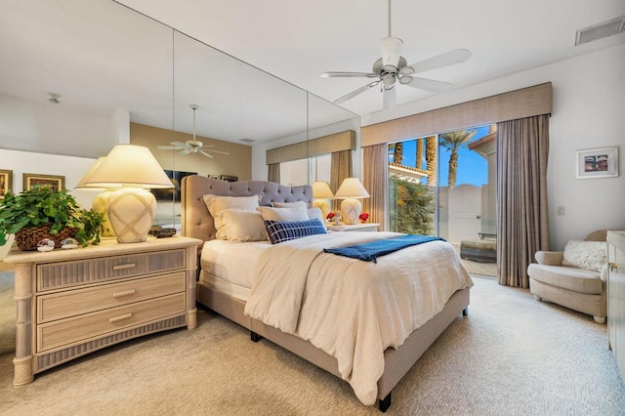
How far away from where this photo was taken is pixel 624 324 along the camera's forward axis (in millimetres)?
1458

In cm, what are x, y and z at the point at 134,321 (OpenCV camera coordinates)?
(-136, 87, 199)

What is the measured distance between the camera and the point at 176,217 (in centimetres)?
274

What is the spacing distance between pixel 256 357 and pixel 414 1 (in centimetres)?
324

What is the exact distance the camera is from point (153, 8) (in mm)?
2398

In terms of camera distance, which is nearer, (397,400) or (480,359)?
(397,400)

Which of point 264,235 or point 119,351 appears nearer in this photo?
point 119,351

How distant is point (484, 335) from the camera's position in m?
2.18

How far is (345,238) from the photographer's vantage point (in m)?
2.24

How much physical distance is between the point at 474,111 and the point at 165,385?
4693 millimetres

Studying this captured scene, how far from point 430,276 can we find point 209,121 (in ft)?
9.16

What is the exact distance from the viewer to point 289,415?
4.43 feet

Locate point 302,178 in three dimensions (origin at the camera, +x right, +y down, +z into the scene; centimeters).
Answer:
(-16, -48, 416)

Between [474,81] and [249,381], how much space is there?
4536mm

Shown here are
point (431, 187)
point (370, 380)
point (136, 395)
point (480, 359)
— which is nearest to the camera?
point (370, 380)

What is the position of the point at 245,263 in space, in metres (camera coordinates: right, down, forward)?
(-0.55, 0.45, 2.13)

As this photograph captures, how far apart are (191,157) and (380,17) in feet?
7.88

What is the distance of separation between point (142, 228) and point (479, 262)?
187 inches

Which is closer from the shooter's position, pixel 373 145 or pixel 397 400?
pixel 397 400

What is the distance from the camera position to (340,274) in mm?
1489

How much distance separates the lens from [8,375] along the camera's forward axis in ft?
5.47

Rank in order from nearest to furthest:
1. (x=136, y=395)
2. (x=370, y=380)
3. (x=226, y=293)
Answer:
(x=370, y=380) → (x=136, y=395) → (x=226, y=293)

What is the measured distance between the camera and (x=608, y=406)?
1405 mm
